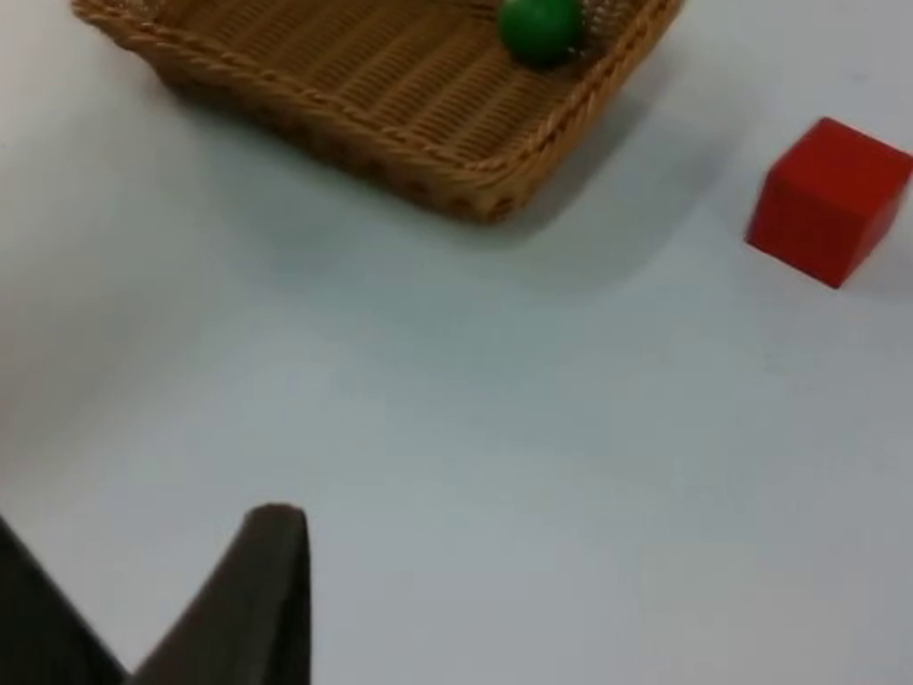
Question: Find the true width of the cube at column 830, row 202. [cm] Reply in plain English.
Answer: For the cube at column 830, row 202, the width is 6.0 centimetres.

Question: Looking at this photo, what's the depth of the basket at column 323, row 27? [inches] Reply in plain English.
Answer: The range from the camera to the basket at column 323, row 27 is 25.1 inches.

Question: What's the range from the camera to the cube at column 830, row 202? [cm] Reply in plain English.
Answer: Relative to the camera, the cube at column 830, row 202 sits at a depth of 47.6 centimetres.

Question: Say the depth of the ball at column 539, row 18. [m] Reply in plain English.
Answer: The estimated depth of the ball at column 539, row 18 from the camera is 0.570 metres.

